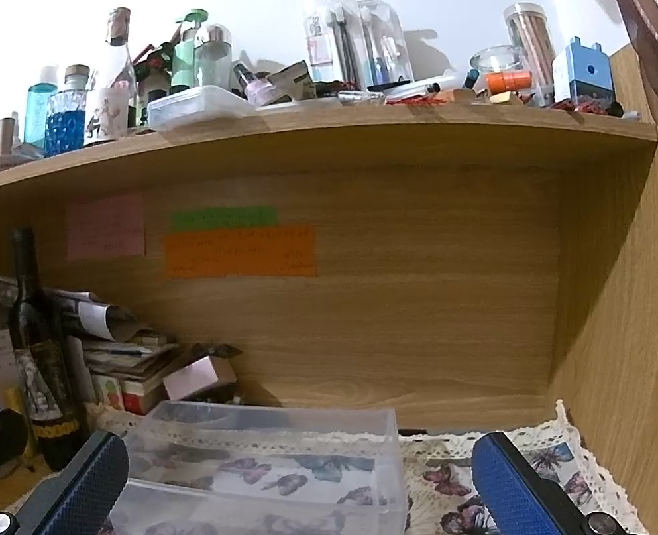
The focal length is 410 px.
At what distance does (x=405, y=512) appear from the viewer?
240 mm

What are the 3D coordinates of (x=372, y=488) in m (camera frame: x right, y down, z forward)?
(0.048, 0.221, 0.368)

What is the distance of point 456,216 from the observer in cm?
48.2

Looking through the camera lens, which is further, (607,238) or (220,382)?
(220,382)

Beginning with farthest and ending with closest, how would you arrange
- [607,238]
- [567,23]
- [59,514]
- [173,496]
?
1. [567,23]
2. [607,238]
3. [173,496]
4. [59,514]

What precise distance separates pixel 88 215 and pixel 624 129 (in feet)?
2.154

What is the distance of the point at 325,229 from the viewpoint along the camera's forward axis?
0.502 metres

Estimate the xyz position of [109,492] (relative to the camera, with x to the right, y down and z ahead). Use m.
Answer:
(-0.056, 0.056, 0.081)

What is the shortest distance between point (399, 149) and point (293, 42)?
0.261m

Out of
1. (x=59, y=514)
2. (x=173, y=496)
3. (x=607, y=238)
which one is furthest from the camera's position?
(x=607, y=238)

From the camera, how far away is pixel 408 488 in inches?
14.40

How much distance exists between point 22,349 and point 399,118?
0.434m

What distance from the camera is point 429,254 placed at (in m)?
0.492

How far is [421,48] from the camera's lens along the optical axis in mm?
484

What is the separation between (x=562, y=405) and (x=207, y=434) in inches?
17.12

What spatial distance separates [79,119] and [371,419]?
43.4 centimetres

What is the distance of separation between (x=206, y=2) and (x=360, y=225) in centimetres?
41.5

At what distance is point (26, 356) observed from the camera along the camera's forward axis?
0.351 metres

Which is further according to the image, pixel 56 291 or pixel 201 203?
pixel 201 203

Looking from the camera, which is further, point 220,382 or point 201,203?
point 201,203

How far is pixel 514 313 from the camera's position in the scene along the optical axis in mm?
485

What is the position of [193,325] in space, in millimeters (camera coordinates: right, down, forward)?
(-186, 78, 535)

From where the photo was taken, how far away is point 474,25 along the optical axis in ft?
1.548
